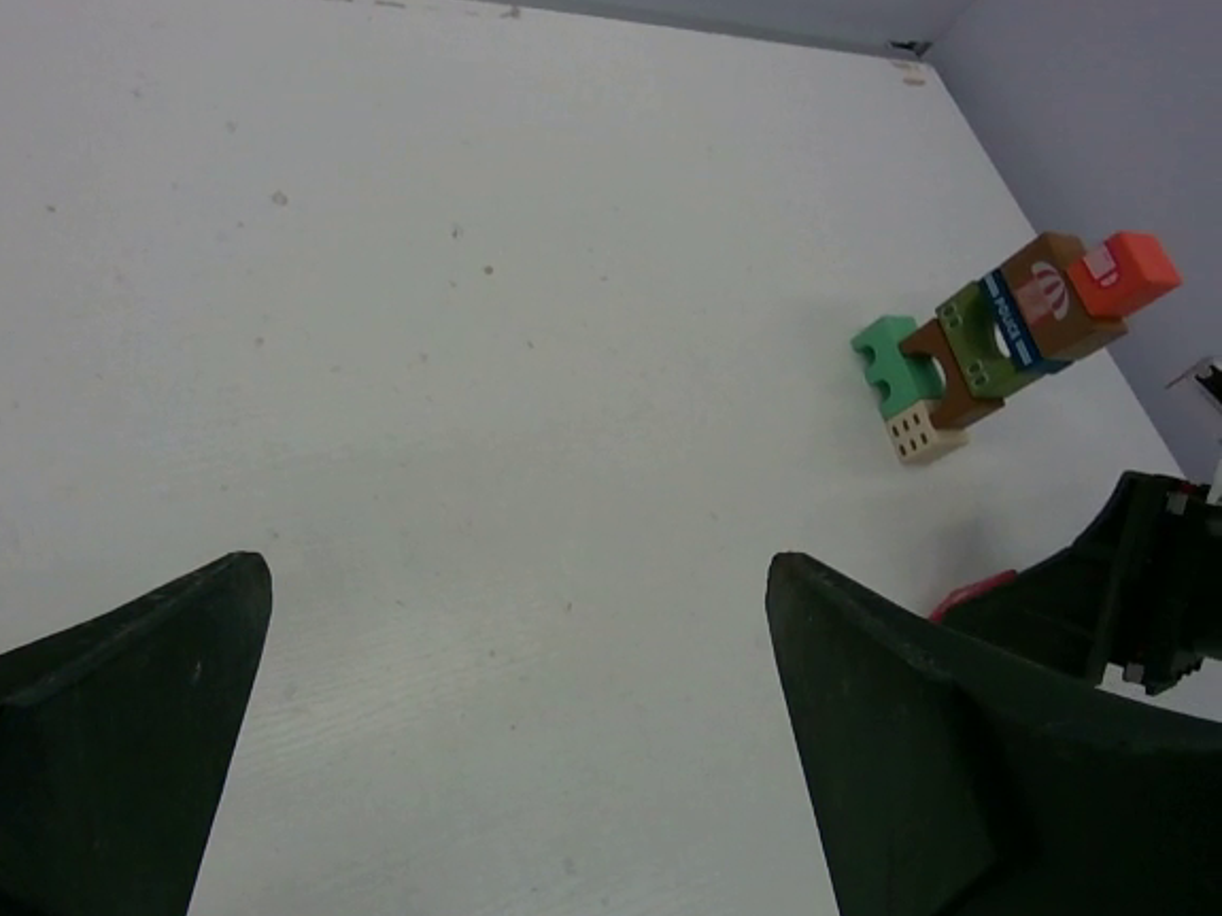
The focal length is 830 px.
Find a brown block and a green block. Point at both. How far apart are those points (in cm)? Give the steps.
Brown block: pixel (1067, 334), depth ≈ 43.6 cm
Green block: pixel (904, 381), depth ≈ 51.4 cm
Difference in the image plane ≈ 5.7 cm
Depth difference = 51.4 - 43.6 = 7.8 cm
Total distance = √(difference in the image plane² + depth difference²) = √(5.7² + 7.8²) = 9.7 cm
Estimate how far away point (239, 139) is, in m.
0.411
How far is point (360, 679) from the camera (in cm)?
32.6
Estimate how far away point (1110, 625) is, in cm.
38.6
